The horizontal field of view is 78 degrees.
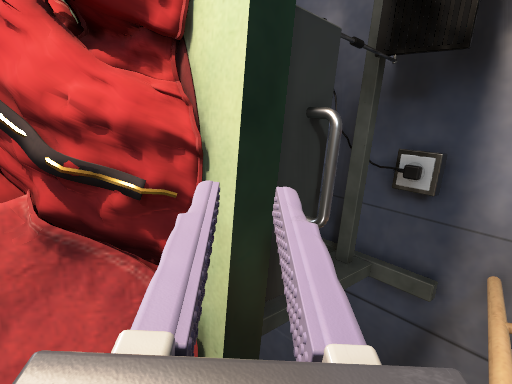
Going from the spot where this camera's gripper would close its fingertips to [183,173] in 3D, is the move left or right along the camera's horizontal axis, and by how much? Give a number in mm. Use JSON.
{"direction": "left", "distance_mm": 52}

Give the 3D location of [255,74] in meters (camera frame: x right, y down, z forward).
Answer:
(0.000, -0.082, 0.220)

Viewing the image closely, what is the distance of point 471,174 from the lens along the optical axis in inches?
30.12

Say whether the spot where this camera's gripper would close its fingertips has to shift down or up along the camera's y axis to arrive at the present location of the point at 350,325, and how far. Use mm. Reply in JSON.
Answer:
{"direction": "down", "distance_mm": 32}

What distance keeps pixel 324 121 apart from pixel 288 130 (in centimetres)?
5.3

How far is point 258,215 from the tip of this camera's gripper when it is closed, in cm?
8.6

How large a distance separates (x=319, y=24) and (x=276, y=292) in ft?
0.813

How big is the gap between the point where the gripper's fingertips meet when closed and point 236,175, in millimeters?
62

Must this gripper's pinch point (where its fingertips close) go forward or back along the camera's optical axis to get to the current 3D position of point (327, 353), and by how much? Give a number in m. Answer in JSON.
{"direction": "back", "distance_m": 0.095}

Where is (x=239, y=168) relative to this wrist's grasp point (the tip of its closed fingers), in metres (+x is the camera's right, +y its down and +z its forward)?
(-0.007, -0.020, 0.060)

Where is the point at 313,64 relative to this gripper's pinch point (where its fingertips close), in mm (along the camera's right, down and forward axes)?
(55, -115, 107)

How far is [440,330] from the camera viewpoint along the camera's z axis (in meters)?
0.846

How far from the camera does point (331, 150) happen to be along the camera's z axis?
26.7 centimetres

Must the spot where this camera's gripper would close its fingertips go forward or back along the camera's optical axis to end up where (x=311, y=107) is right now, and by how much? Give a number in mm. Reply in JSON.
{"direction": "forward", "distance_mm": 112}

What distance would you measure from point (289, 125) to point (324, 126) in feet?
0.171

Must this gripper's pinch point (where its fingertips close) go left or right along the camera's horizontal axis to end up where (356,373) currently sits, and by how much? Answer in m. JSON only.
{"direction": "right", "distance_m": 0.024}

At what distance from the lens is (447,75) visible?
78.4 cm

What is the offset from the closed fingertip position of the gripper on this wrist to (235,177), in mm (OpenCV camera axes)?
(-10, -14, 60)

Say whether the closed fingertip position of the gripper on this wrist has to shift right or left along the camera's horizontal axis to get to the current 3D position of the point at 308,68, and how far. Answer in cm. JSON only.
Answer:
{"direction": "right", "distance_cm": 5.0}

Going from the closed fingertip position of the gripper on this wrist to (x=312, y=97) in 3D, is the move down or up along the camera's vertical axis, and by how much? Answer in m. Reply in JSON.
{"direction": "up", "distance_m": 0.089}
